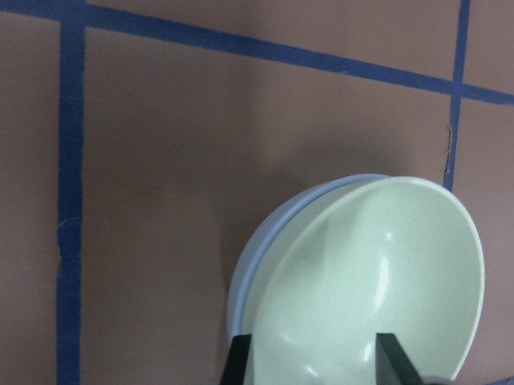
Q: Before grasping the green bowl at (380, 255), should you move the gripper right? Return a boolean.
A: true
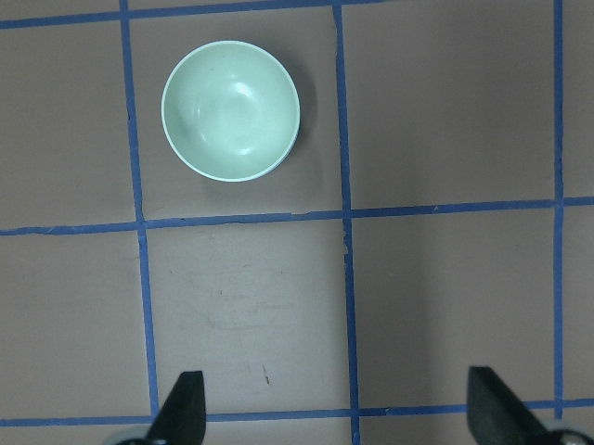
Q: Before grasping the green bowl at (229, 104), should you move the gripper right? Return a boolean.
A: false
